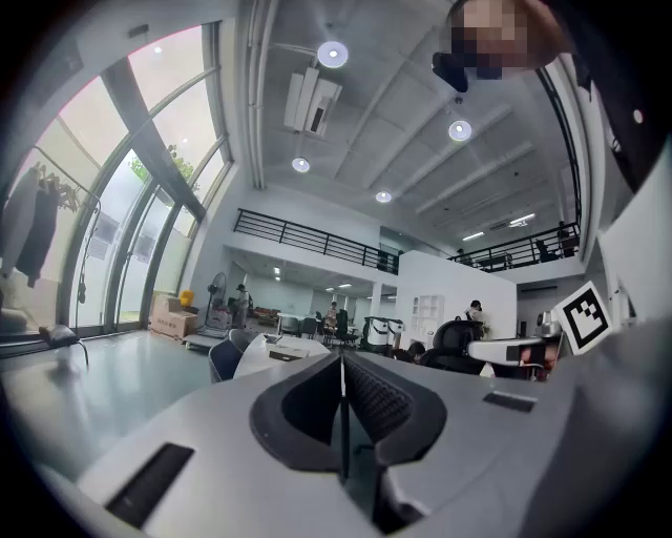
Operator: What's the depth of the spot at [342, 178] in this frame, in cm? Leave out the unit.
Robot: 563
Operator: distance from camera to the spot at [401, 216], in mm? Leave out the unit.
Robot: 6597
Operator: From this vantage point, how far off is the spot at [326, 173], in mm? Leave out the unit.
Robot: 5453
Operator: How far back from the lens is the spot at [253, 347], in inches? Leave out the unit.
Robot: 41
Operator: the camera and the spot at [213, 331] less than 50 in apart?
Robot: No
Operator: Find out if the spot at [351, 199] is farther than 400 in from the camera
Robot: No
